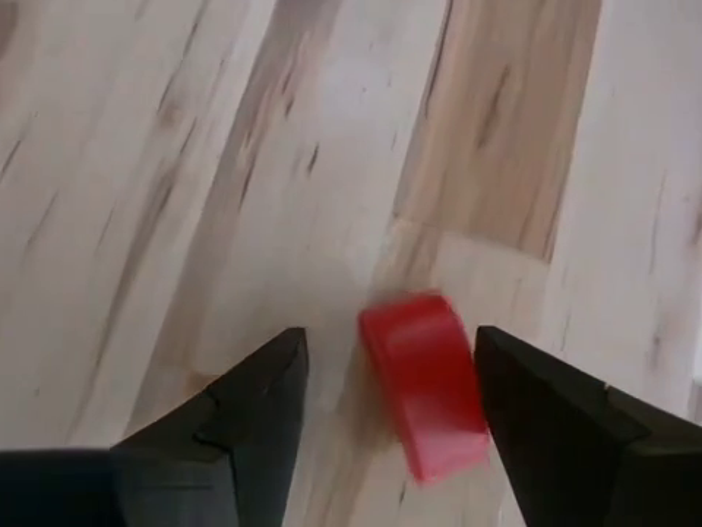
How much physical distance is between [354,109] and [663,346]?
100 millimetres

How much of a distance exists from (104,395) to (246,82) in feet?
0.266

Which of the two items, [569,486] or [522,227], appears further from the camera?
[522,227]

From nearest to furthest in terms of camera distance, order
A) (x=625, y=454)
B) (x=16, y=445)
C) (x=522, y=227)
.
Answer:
(x=625, y=454) → (x=16, y=445) → (x=522, y=227)

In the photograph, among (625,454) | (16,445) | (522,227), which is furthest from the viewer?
(522,227)

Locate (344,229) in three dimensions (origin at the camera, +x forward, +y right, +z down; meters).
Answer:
(0.116, -0.002, -0.008)

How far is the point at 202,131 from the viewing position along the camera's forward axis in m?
0.116

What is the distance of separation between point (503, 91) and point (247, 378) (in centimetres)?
10.1

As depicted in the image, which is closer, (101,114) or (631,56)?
(101,114)

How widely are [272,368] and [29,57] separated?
98 mm

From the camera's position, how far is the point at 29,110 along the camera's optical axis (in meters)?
0.112

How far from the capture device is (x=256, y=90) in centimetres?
11.9

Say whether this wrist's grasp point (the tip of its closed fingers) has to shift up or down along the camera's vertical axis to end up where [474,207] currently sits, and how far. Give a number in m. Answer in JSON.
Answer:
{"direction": "up", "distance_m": 0.033}

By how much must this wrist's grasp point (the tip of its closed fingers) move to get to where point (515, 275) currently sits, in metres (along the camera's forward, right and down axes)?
(0.010, 0.030, -0.015)

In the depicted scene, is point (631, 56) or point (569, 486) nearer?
point (569, 486)

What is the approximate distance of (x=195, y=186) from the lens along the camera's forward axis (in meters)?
0.113

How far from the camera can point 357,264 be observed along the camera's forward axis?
0.115 m

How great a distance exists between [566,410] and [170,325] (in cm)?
8.3

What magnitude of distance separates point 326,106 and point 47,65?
0.068m

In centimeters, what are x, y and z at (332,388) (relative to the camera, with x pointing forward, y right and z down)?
(10.9, -0.4, 2.9)

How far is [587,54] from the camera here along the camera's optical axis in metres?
0.132

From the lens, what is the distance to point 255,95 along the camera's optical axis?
0.119 m

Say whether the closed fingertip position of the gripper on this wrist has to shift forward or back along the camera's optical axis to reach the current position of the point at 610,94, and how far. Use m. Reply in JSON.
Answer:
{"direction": "forward", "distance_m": 0.022}

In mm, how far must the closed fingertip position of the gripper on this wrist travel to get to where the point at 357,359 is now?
11

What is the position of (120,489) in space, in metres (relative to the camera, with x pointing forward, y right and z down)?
(0.035, -0.017, 0.017)

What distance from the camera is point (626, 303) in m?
0.121

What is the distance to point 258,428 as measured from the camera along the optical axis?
0.068 m
